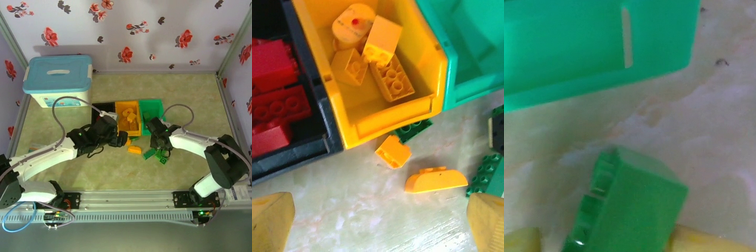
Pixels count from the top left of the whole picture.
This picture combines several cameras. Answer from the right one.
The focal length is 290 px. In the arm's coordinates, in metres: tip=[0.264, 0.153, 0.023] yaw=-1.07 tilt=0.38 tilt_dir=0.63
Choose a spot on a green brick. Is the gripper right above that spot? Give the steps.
Green brick: at (628, 230)
Spot straight below the gripper: (601, 239)
Gap right in the picture ≈ 0.008 m
Gap up in the picture ≈ 0.010 m
Picture right, in the arm's axes = (cos(yaw), sin(yaw)) = (cos(-1.07), sin(-1.07)) = (0.480, -0.877)
Picture up, in the arm's axes = (-sin(yaw), cos(yaw)) = (0.877, 0.480)
Move = gap right × picture right + gap up × picture up = 0.008 × (0.480, -0.877) + 0.010 × (0.877, 0.480) = (0.013, -0.002) m
Goal = tip + move = (0.264, 0.153) + (0.013, -0.002) = (0.277, 0.151) m
Distance to move = √(0.013² + (-0.002)²) = 0.013 m
Lined up (within 0.02 m)? 0.013 < 0.02, so yes
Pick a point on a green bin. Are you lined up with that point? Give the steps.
Green bin: at (527, 59)
Spot straight below the gripper: (601, 239)
Gap right in the picture ≈ -0.014 m
Gap up in the picture ≈ 0.053 m
Picture right, in the arm's axes = (cos(yaw), sin(yaw)) = (cos(-1.07), sin(-1.07)) = (0.480, -0.877)
Picture up, in the arm's axes = (-sin(yaw), cos(yaw)) = (0.877, 0.480)
Move = gap right × picture right + gap up × picture up = -0.014 × (0.480, -0.877) + 0.053 × (0.877, 0.480) = (0.040, 0.038) m
Goal = tip + move = (0.264, 0.153) + (0.040, 0.038) = (0.304, 0.191) m
Distance to move = √(0.040² + 0.038²) = 0.055 m
Lined up (within 0.02 m)? 0.055 ≥ 0.02, so no
